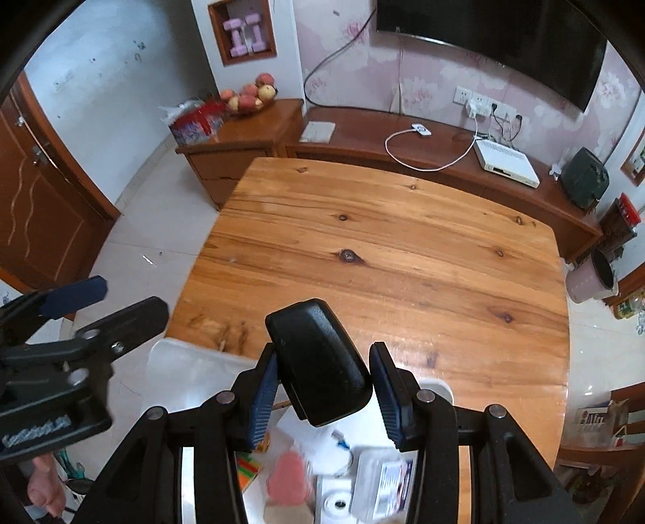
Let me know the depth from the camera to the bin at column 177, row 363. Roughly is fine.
255 mm
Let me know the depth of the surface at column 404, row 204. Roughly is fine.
382 mm
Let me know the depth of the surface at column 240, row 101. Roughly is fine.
768 mm
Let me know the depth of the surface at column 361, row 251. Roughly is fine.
348 mm
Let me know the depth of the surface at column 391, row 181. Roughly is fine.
404 mm
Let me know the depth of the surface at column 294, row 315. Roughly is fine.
112 mm
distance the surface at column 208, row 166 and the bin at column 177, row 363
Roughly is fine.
981 mm
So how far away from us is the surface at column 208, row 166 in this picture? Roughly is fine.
931 mm
